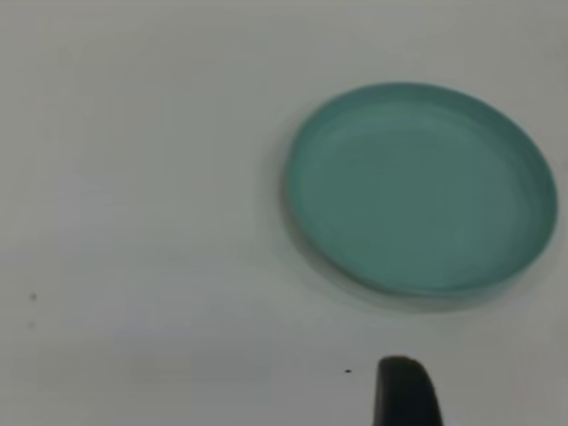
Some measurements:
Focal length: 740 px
**point [282, 6] vs point [304, 318], which is further away**
Point [282, 6].

**Depth of point [84, 182] from the viewer? Roughly is fine.**
21 inches.

**Which object lies further away from the lens, point [68, 410] or point [537, 272]?**
Point [537, 272].

**What depth would a depth sensor at the camera report for point [352, 402]? Roughly is fine.**
18 inches.

**Tell me how far into the scene point [452, 346] sits, measured from the camera. Roughly is fine.**
19 inches.

**If you measured straight from point [537, 272] to point [452, 346] with a ruler, what would you get? Roughly is fine.**
4 inches.

